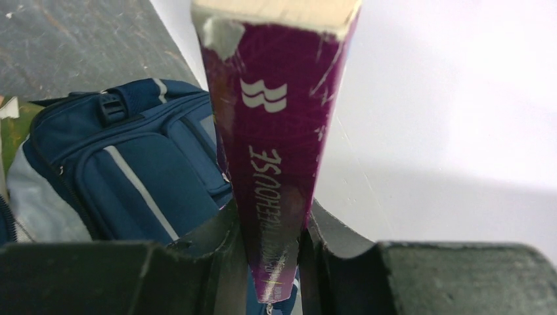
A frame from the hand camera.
* **the spot at pixel 321,239 distance from lens:** 8 centimetres
* **d_depth(the spot at pixel 39,209, the spot at pixel 266,287):** 3 centimetres
* **range to the spot at pixel 29,210:** 18 centimetres
* **closest between the spot at pixel 428,155 and the spot at pixel 238,140:** the spot at pixel 238,140
* **the spot at pixel 73,24 depth:** 38 centimetres
